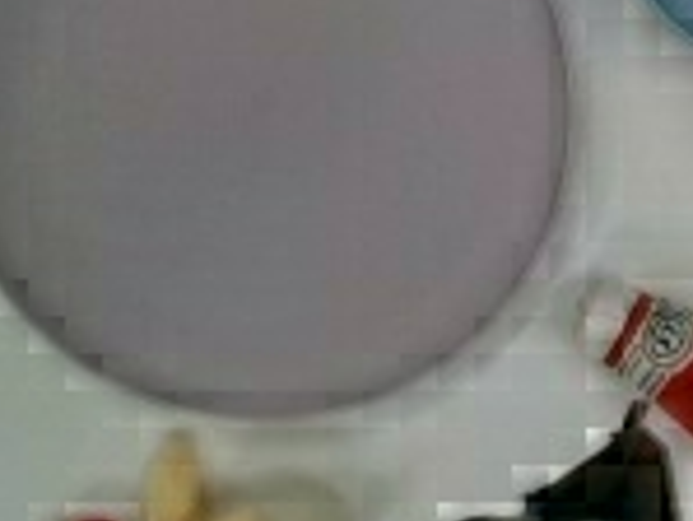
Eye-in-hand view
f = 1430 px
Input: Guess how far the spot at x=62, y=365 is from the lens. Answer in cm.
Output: approx. 60.7 cm
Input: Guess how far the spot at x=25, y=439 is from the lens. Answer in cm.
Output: approx. 60.9 cm
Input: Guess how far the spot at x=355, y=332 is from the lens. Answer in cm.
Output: approx. 56.4 cm
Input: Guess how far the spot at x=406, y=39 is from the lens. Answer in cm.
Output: approx. 55.6 cm
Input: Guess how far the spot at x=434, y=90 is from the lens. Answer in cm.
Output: approx. 55.5 cm
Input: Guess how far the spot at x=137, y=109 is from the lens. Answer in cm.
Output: approx. 56.7 cm
